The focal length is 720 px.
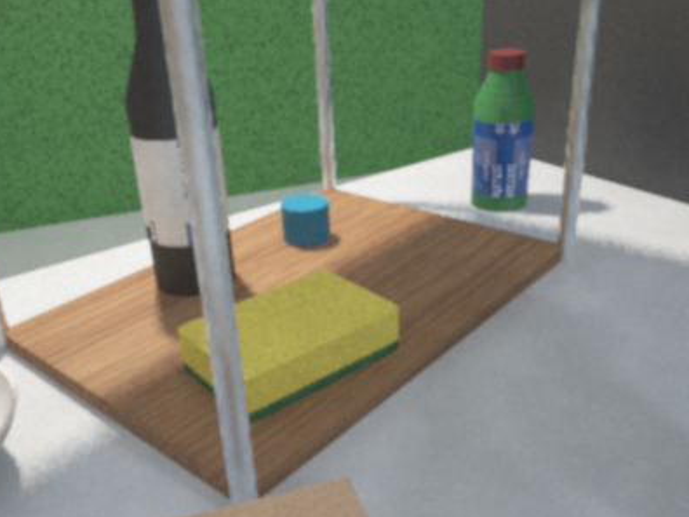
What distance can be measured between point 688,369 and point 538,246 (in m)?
0.16

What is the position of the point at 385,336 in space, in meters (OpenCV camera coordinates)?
(0.024, 0.047, 0.430)

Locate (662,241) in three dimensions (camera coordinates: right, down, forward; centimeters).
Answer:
(25.8, -1.4, 60.1)

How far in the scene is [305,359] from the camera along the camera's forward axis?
15.45 inches

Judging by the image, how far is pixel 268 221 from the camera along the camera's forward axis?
2.099 ft

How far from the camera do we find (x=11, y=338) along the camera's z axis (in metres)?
0.47

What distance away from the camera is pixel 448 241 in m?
0.59

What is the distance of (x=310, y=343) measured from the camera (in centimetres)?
39.5

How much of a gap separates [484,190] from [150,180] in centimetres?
31.8

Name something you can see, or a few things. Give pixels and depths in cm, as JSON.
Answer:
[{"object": "bottle", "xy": [501, 134], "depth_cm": 64.0}, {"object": "sponge", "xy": [298, 340], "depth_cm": 39.9}, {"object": "cylinder", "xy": [305, 220], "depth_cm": 57.7}]

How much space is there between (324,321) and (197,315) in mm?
116

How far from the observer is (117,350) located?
0.45 metres

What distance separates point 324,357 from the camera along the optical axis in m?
0.40

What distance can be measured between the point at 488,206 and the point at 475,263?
0.14 metres

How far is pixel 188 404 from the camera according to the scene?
0.40 m
